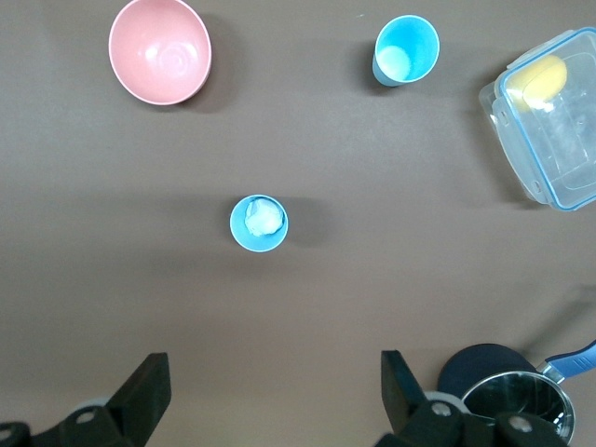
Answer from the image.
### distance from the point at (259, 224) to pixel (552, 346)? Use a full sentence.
The distance separating the point at (259, 224) and pixel (552, 346) is roughly 51.7cm.

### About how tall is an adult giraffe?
An adult giraffe is usually about 4.5 to 5.5 metres tall.

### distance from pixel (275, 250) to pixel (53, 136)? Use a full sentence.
A straight line from pixel (275, 250) to pixel (53, 136) would be 38.2cm long.

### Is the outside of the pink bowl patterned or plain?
It looks plain, with no pattern on it.

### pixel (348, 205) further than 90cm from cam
No

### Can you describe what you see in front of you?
I see a greyish-brown surface with a pink bowl, two blue cups, one of them with something white inside, a clear lidded container holding something yellow, and a shiny metal pot with a blue handle, with my dark gripper at the bottom edge.

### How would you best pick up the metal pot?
Grip it by its handle.

